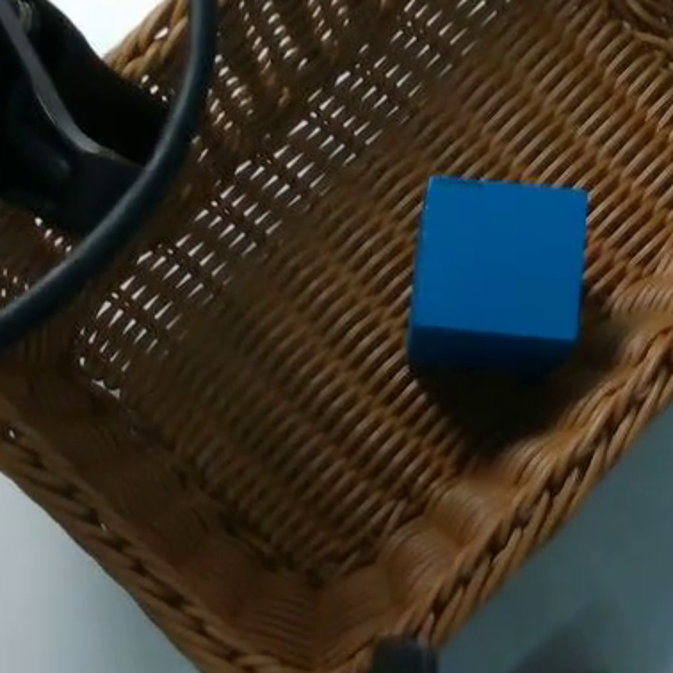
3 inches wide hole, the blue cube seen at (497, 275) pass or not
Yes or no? yes
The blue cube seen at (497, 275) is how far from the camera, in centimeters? 33.2 centimeters
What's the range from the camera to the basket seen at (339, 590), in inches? 14.1 inches
